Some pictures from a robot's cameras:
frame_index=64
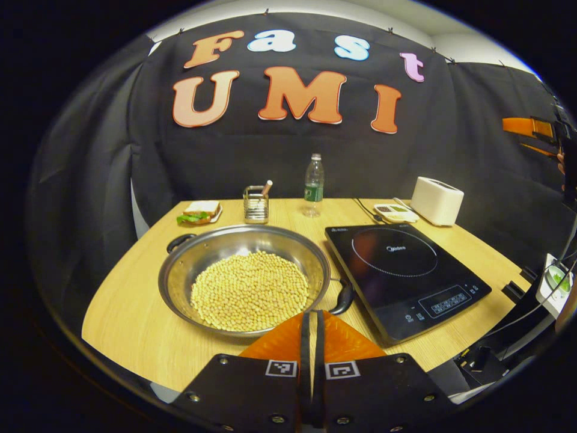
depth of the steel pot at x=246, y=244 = 41.9 cm.
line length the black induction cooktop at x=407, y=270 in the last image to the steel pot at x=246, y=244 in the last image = 34.7 cm.
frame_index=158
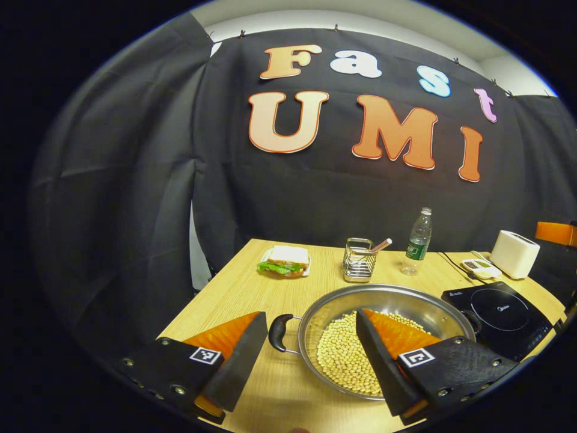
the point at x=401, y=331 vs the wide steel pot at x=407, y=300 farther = The wide steel pot at x=407, y=300.
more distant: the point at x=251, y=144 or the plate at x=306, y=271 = The point at x=251, y=144.
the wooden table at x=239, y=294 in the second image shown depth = 39.6 cm.
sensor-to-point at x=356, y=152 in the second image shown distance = 68.7 cm.
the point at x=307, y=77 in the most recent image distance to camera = 61.5 cm.
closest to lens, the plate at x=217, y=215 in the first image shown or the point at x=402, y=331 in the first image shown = The point at x=402, y=331 in the first image shown.
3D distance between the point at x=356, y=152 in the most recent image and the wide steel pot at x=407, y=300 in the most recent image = 62.4 cm.
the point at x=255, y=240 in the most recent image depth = 75.1 cm.
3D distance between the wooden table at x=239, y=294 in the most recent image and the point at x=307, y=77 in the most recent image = 92.0 cm.
